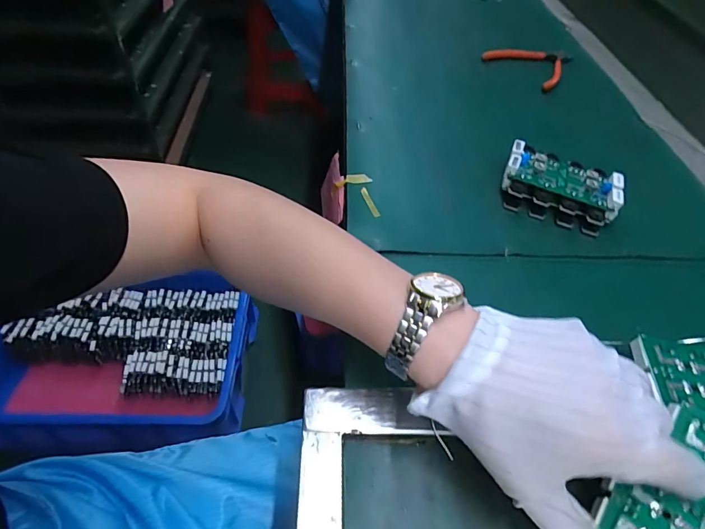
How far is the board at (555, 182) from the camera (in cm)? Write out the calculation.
Opposite edges: (503, 171), (620, 210)
Physical span ≈ 12.3 cm
Apparent span = √((620 - 503)² + (210 - 171)²) = 123 px
Focal length ≈ 420 px
Depth = focal length × physical span / apparent span = 420 × 12.3 / 123 = 42.0 cm
